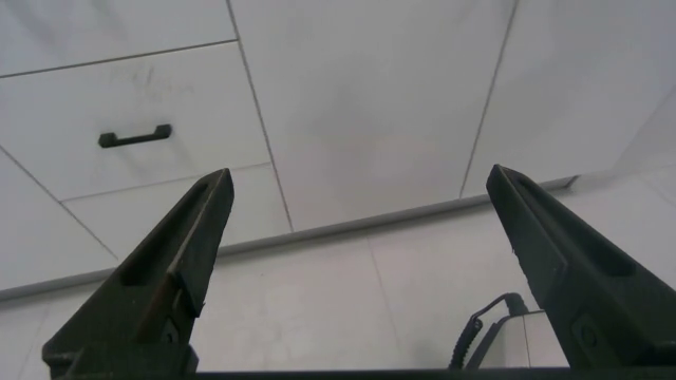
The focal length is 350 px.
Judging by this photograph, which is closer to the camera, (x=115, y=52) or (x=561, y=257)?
(x=561, y=257)

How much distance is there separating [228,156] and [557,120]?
0.613 meters

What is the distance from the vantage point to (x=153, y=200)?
61.1 cm

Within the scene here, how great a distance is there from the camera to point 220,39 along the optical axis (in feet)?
1.440

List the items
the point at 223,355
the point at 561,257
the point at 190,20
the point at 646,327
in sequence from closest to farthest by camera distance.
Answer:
the point at 646,327 < the point at 561,257 < the point at 190,20 < the point at 223,355

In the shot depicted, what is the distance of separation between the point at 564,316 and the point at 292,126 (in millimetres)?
500

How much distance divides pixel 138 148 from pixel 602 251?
580 mm

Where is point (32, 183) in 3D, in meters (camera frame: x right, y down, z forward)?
(-0.472, -0.018, 0.542)

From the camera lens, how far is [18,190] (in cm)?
54.7

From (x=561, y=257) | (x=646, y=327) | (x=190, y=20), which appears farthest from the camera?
(x=190, y=20)

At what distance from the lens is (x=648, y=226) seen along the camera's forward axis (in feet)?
2.768

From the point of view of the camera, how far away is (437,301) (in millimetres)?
743

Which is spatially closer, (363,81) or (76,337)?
(76,337)

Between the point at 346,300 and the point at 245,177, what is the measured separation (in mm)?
345

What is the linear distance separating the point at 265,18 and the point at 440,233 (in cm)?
62.8

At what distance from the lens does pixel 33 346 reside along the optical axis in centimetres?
72.3

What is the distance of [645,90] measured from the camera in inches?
25.81

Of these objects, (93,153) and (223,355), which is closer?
(93,153)

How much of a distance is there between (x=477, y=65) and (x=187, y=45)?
1.387 feet

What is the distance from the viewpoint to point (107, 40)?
0.415 m

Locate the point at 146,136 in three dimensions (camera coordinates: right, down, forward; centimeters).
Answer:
(-27.2, -8.3, 50.1)

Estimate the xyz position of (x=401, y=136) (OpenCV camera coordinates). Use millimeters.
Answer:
(117, -103, 621)

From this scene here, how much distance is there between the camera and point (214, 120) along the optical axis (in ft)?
1.709
